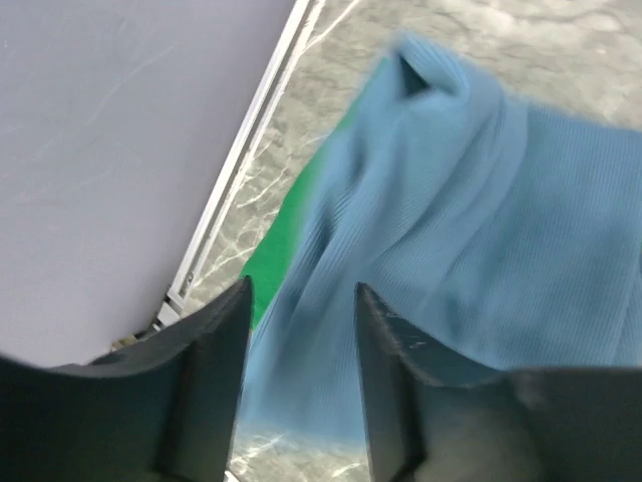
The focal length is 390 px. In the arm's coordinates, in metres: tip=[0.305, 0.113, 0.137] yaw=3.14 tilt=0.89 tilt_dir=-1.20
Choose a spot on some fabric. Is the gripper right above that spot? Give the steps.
Fabric: pixel (485, 208)
Going straight down, the gripper lands at: (338, 277)
Gap right in the picture ≈ 0.059 m
Gap up in the picture ≈ 0.032 m
Picture right, in the arm's axes = (cos(yaw), sin(yaw)) = (cos(3.14), sin(3.14)) = (-1.000, 0.002)
Picture up, in the arm's axes = (-sin(yaw), cos(yaw)) = (-0.002, -1.000)
Move = gap right × picture right + gap up × picture up = 0.059 × (-1.000, 0.002) + 0.032 × (-0.002, -1.000) = (-0.059, -0.032) m
Target = tip + move = (0.305, 0.113) + (-0.059, -0.032) = (0.246, 0.081) m
Length of the move = √((-0.059)² + (-0.032)²) = 0.067 m
Lined up (within 0.02 m)? 0.067 ≥ 0.02, so no
